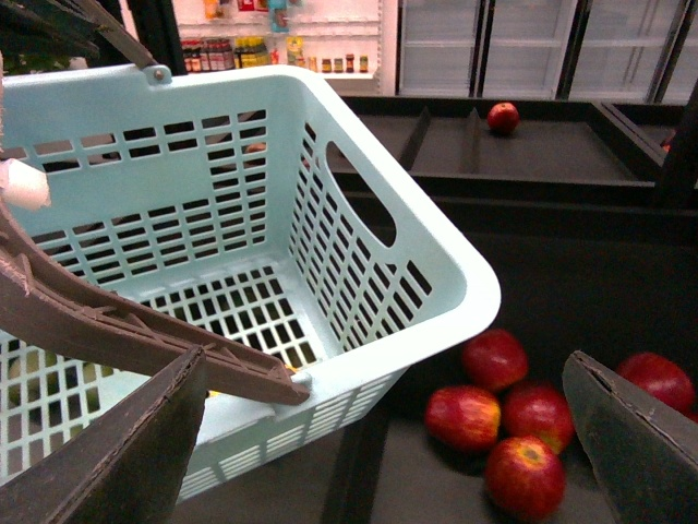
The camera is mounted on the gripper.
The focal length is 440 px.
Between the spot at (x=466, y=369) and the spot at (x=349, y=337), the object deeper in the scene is the spot at (x=466, y=369).
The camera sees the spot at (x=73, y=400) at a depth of 35.5 cm.
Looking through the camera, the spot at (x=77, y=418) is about 34.2 cm away.
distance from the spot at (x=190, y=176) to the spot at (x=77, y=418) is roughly 21.8 cm
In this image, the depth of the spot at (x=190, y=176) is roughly 38.1 cm.
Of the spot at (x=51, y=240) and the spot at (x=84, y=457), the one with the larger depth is the spot at (x=51, y=240).
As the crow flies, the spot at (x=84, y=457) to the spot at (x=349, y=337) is 31.3 cm.
